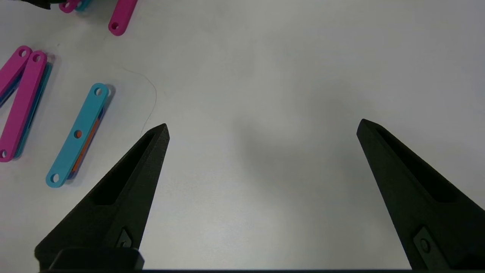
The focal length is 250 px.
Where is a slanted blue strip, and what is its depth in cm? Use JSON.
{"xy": [69, 152], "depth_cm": 25.6}
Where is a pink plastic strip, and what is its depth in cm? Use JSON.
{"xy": [17, 118], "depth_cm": 26.9}
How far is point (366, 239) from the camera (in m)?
0.225
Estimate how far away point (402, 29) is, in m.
0.256
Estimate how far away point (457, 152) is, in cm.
23.1
